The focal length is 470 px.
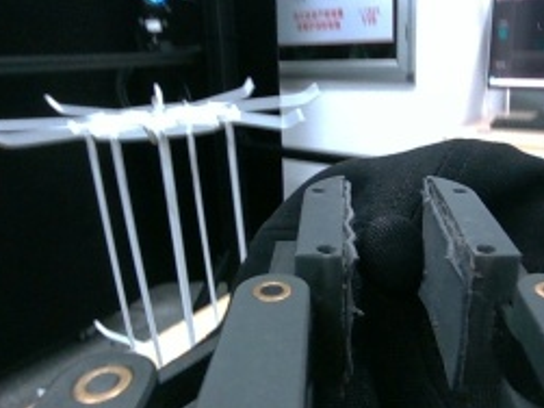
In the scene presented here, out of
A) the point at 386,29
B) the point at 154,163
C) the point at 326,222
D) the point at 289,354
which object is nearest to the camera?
the point at 289,354

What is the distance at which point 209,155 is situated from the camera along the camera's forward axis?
1757mm

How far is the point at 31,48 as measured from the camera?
129.3cm

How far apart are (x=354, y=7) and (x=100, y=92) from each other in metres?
0.826

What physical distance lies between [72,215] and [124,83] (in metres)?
0.416

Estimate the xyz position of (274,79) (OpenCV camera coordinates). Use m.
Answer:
(0.012, -0.439, 1.661)

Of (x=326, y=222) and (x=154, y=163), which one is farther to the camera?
(x=154, y=163)

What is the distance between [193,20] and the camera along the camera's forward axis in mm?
1581

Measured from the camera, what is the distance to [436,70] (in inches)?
58.02

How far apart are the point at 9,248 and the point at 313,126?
1011mm

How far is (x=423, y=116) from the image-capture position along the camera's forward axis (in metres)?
1.457

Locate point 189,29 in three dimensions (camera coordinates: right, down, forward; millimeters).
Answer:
(-265, -574, 1580)

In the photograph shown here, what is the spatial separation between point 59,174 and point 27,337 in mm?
460

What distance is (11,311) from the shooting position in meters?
1.392

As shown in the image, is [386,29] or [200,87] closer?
[386,29]

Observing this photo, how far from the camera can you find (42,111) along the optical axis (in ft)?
4.400

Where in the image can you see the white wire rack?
[154, 122]

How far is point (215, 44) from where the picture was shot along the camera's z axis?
160.0 cm
